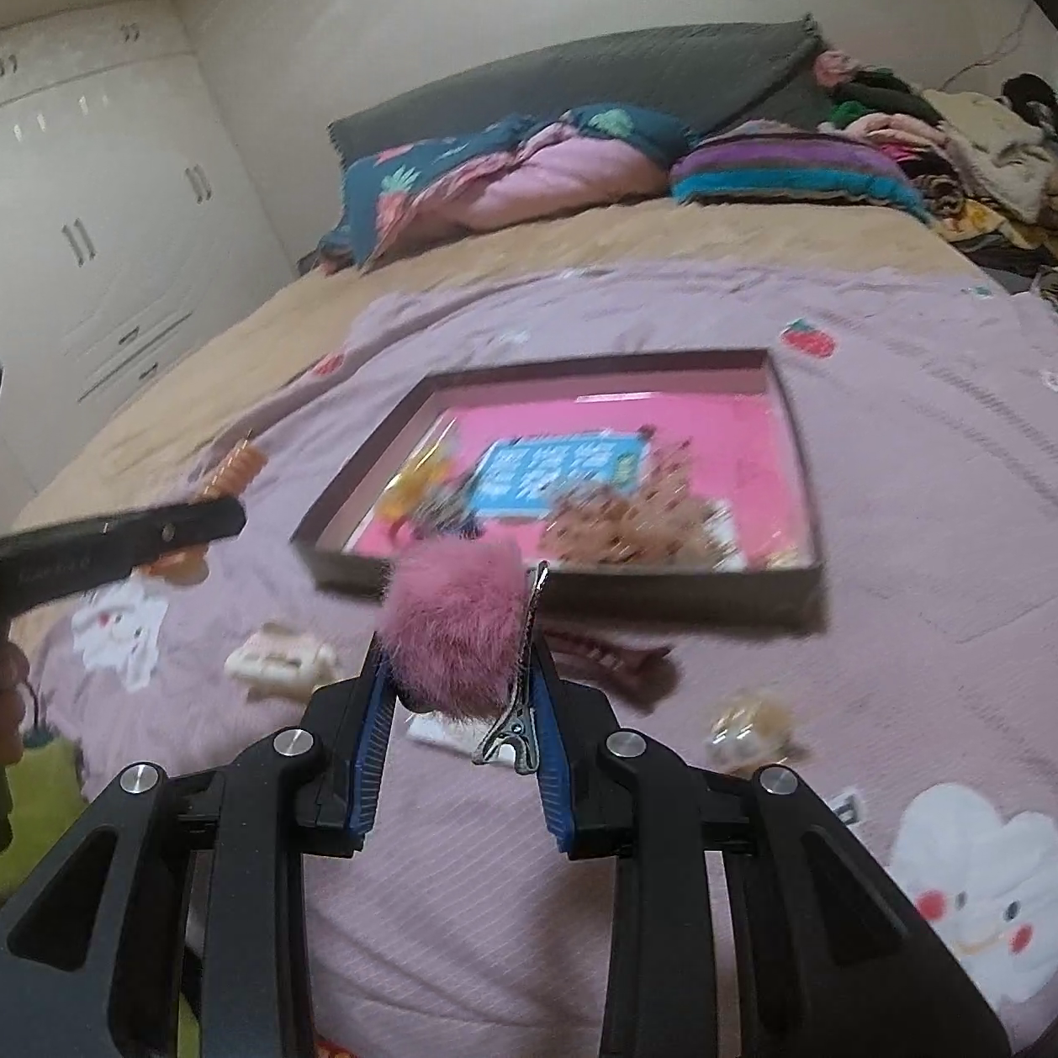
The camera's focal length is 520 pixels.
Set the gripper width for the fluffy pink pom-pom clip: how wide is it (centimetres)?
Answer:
around 2.9 cm
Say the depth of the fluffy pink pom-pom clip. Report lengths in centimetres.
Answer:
around 10.1 cm
